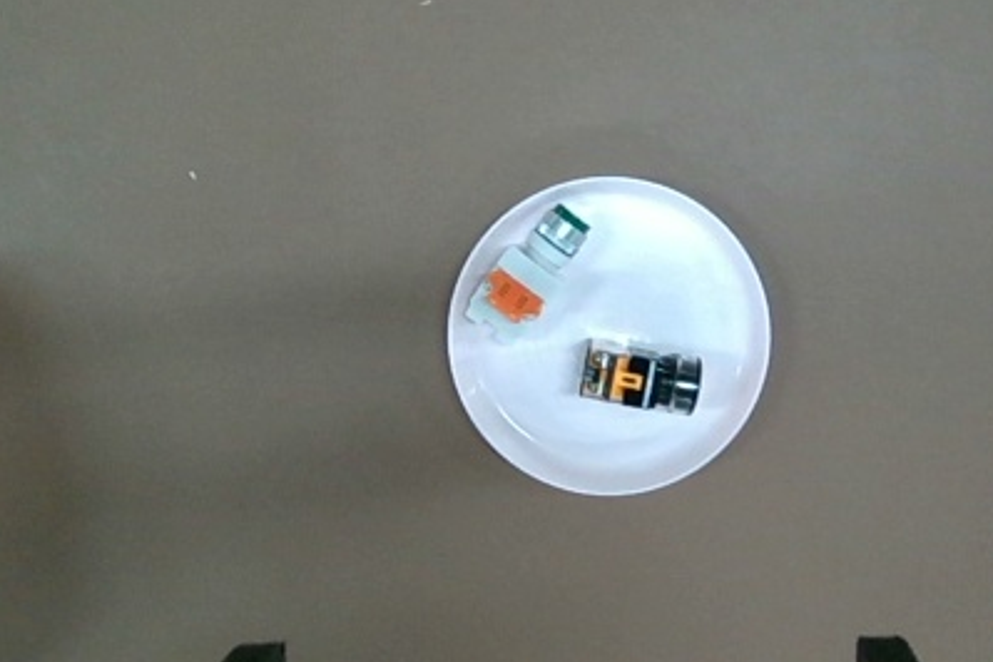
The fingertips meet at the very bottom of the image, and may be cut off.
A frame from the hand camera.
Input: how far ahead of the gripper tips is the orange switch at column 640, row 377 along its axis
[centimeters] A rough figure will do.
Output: 38 cm
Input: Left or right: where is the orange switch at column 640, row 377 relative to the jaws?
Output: right
